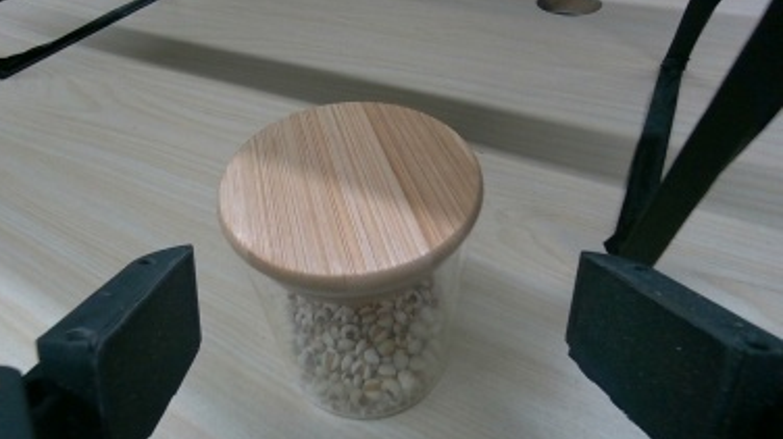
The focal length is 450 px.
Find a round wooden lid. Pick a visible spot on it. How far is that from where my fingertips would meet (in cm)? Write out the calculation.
Where the fingertips would meet: at (376, 265), depth ≈ 11.2 cm
Round wooden lid: at (355, 271), depth ≈ 9.5 cm
Ahead = object depth − fingertip depth = 9.5 − 11.2 = -1.7 cm
Right of the fingertips ≈ -0.6 cm
Down from the fingertips ≈ 0.0 cm
Distance = √(ahead² + right² + down²) = √((-1.7)² + (-0.6)² + 0.0²) = 1.8 cm
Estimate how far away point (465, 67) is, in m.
0.313
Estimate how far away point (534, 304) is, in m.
0.184
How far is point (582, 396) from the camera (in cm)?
15.7
